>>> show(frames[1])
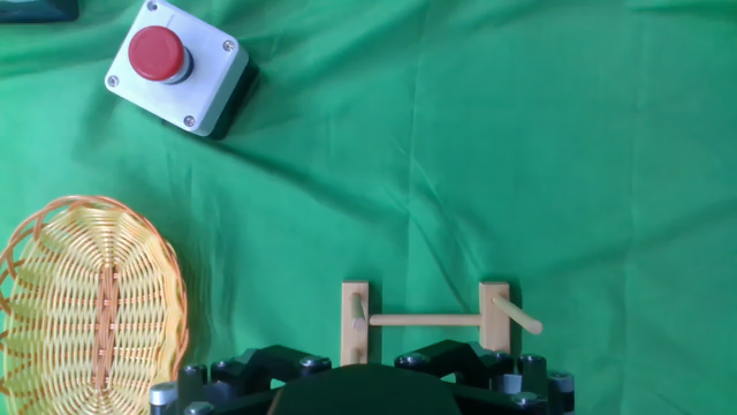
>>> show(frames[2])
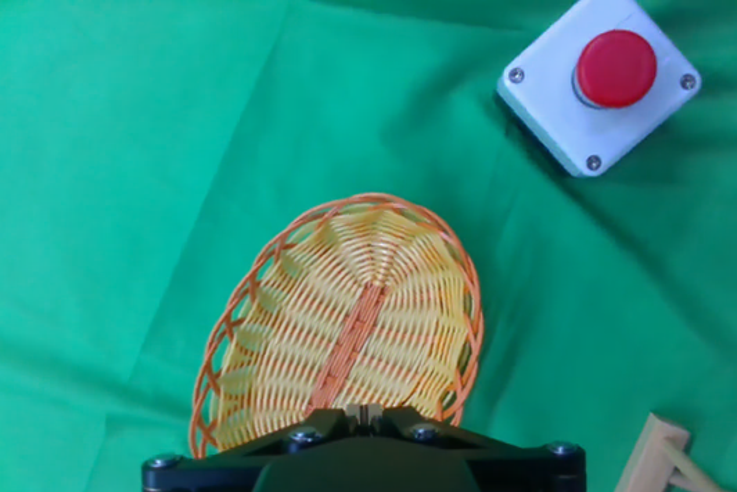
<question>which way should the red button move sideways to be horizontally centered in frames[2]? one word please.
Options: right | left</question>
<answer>left</answer>
